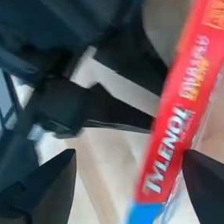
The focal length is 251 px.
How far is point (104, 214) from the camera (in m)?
0.239
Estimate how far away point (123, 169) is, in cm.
22.1
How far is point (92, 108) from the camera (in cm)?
12.2
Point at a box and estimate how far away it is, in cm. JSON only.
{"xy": [190, 114], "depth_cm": 10.3}
